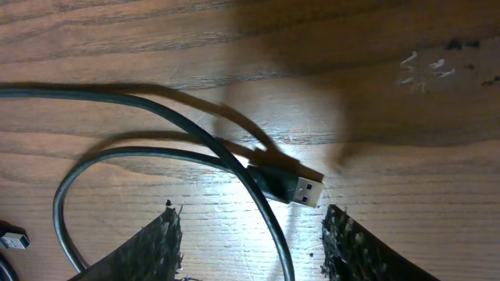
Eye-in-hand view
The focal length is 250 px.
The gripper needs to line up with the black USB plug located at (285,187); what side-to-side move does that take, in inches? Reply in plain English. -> The left/right gap between the gripper fingers and the black USB plug located at (285,187) measures 0.7 in to the right.
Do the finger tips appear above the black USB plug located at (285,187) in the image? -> No.
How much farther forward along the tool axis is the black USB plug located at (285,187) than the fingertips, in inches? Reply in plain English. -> In the pointing direction, the distance still to close between the jaws and the black USB plug located at (285,187) is 0.9 in.
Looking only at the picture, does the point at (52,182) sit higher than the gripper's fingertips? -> Yes.
